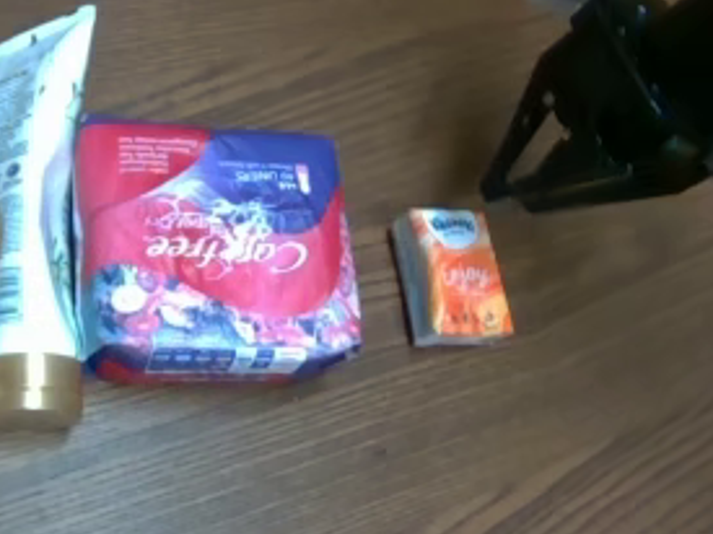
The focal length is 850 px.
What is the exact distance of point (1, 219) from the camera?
0.359m

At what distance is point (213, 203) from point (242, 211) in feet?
0.047

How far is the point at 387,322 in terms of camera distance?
0.478 meters

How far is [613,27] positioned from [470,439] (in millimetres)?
219

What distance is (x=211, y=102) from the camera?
1.603 feet

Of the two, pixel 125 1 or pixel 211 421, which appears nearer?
pixel 211 421

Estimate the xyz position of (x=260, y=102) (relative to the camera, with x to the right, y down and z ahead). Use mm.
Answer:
(-59, -98, 502)

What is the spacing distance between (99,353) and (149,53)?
0.203m

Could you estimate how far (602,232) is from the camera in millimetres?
570

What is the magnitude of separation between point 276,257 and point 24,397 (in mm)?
132

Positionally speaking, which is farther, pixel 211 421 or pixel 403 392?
pixel 403 392

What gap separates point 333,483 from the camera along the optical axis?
0.427 metres

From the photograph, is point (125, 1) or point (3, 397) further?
point (125, 1)

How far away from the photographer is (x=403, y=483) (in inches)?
17.46

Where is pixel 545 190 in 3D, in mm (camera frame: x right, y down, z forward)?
(92, -38, 445)

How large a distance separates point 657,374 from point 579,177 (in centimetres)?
18.3

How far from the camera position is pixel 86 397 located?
0.391 metres

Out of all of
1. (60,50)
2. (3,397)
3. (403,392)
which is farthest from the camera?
(403,392)

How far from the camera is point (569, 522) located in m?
0.476

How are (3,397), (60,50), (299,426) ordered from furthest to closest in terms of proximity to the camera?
(299,426)
(60,50)
(3,397)

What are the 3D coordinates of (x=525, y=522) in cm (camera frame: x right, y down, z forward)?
(8.8, 13.7, 46.4)

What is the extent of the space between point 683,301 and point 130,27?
1.263 feet

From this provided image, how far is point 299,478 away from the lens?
0.421 meters
